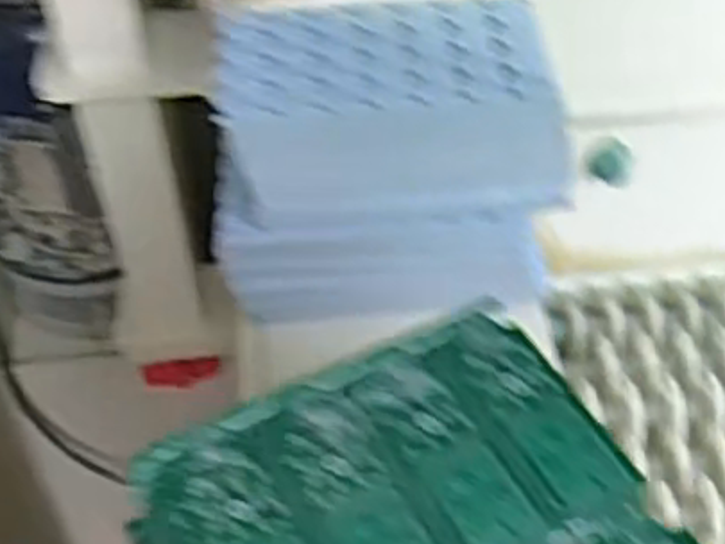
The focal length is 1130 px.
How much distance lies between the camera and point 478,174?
504mm

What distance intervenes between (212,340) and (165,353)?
4.1 centimetres

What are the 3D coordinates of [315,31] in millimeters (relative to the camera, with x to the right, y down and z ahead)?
(-22, -112, 527)

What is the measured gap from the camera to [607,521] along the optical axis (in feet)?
1.01

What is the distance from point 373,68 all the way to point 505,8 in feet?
0.25

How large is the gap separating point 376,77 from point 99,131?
0.21 meters

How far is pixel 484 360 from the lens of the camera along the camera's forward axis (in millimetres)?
347

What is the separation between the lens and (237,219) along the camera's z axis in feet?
1.74

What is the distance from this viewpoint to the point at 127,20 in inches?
23.33

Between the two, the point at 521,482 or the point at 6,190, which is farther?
the point at 6,190

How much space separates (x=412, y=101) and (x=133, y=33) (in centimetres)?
18.6

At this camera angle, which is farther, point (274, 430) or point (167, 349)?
point (167, 349)

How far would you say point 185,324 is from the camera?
2.531 ft

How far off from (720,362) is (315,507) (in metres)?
0.43

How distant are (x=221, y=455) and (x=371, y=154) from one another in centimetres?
20.6

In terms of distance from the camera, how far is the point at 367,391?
1.114 feet

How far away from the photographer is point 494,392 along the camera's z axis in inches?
13.39

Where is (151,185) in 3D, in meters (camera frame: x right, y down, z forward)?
(-0.127, -0.052, 0.682)

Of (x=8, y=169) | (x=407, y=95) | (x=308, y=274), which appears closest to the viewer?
(x=407, y=95)

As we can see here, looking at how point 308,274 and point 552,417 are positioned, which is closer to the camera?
point 552,417

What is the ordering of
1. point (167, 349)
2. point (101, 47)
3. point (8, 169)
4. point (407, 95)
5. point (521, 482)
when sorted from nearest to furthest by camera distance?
point (521, 482) → point (407, 95) → point (101, 47) → point (167, 349) → point (8, 169)

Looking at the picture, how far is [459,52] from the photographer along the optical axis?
0.51m

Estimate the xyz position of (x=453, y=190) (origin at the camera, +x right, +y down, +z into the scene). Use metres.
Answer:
(0.041, -0.037, 0.512)
